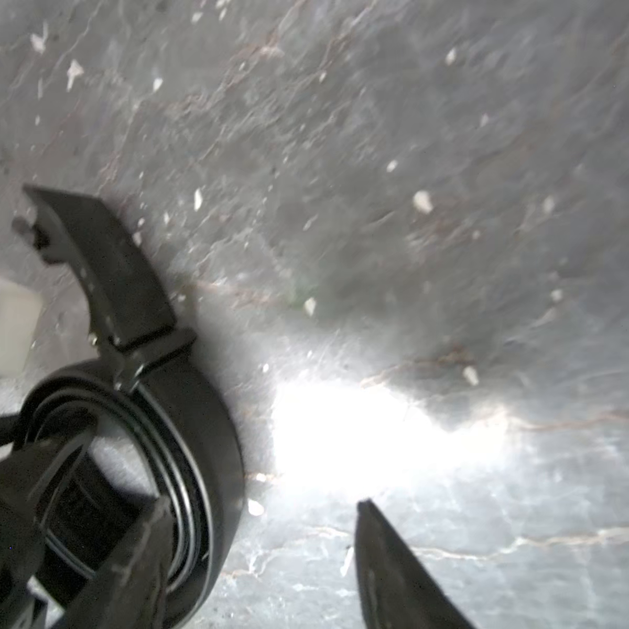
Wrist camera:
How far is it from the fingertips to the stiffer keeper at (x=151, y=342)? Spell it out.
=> Eight centimetres.
